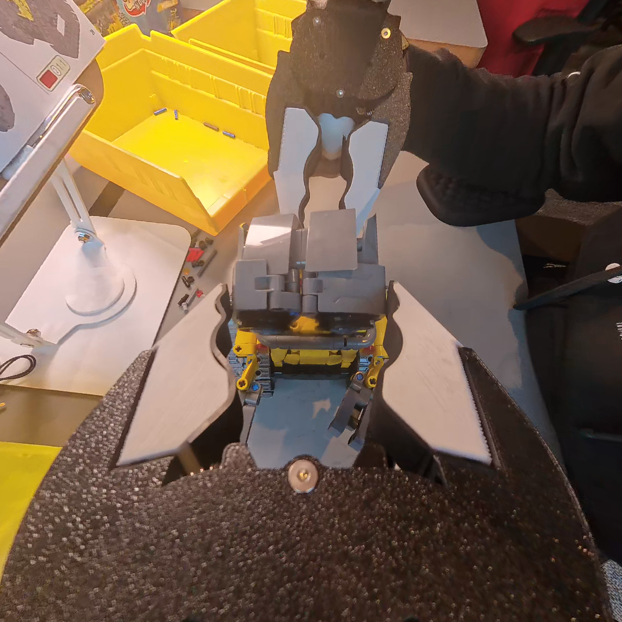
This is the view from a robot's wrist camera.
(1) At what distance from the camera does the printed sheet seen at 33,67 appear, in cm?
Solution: The printed sheet seen at 33,67 sits about 18.6 cm away.
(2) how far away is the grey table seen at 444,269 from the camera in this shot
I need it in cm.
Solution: 35.2 cm from the camera.
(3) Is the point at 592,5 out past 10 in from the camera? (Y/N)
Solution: Y
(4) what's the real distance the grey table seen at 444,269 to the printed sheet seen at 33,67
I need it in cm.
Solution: I'd say 42.8 cm.
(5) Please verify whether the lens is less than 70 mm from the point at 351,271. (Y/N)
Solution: N
